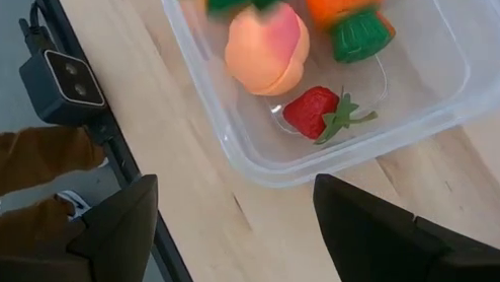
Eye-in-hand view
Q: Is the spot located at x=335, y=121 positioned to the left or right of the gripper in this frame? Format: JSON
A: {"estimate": "right"}
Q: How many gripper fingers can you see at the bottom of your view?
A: There are two gripper fingers.
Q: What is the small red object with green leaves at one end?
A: A toy strawberry
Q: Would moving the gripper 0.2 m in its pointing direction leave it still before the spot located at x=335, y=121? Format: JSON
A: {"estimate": false}
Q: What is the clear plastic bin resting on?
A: The clear plastic bin is resting on a light wooden tabletop.
